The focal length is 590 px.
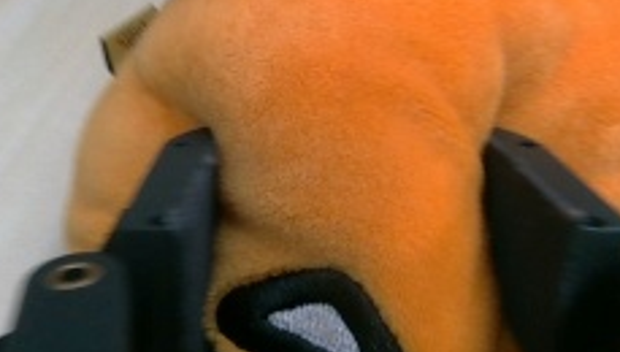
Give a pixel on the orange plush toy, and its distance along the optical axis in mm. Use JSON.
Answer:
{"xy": [372, 120], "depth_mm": 85}

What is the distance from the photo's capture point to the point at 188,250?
0.236ft

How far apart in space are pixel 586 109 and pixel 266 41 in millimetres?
53

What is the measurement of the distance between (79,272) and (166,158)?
25 millimetres

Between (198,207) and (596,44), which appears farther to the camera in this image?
(596,44)

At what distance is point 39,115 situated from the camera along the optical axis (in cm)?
19.2

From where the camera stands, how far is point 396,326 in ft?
0.28

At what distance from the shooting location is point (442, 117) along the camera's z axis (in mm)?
88

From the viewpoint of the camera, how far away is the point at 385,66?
0.09 metres

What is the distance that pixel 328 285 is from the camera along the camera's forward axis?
8.4cm

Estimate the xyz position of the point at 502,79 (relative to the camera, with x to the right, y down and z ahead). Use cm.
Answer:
(3.0, -1.5, 9.3)

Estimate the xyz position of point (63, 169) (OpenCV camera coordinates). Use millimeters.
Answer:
(-77, -2, 181)

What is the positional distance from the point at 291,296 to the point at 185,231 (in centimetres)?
2.1

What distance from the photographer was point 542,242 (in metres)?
0.08

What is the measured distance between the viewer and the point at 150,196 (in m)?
0.08
